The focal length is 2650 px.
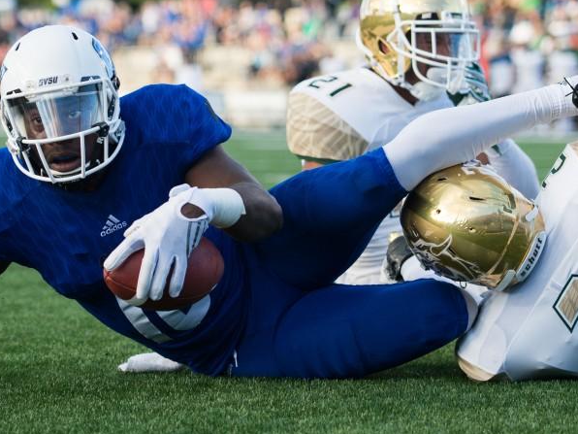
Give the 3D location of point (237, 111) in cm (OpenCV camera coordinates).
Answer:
(-97, -197, 4934)

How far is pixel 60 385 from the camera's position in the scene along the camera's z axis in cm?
771

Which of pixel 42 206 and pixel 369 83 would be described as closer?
pixel 42 206

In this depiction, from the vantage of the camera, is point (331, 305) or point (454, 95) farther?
point (454, 95)

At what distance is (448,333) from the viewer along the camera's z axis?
7430mm

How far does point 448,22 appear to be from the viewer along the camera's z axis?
369 inches

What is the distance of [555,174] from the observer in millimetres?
7657

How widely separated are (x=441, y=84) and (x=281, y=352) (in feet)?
7.01

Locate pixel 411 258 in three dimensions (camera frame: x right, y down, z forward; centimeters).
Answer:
(41, 14, 879)

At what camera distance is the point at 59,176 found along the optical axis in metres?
6.86

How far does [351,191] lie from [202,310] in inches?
22.7

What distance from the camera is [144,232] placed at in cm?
634

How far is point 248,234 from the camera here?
701cm

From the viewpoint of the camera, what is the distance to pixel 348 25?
56.2m

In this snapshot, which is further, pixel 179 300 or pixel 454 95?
pixel 454 95

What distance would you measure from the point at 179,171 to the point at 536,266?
40.4 inches

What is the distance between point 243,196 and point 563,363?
43.3 inches

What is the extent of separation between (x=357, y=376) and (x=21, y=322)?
9.92 ft

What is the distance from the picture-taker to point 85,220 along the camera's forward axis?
7173 millimetres

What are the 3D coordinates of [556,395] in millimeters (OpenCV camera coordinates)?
(704, 471, 7010)

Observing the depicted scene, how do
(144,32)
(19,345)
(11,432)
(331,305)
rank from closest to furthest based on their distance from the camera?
(11,432) < (331,305) < (19,345) < (144,32)

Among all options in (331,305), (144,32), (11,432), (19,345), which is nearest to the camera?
(11,432)

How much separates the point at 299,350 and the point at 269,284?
26 centimetres
